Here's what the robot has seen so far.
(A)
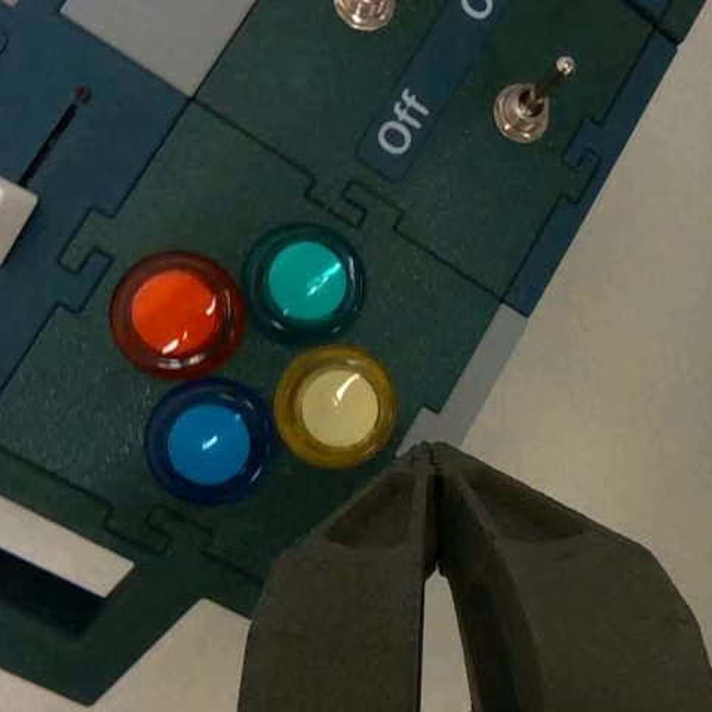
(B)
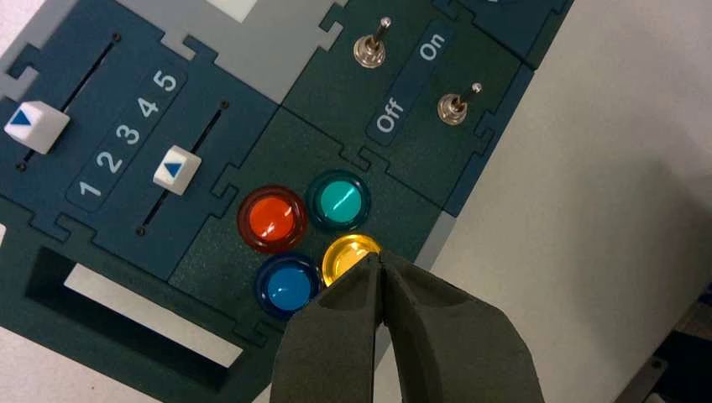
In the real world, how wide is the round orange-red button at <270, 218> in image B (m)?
0.032
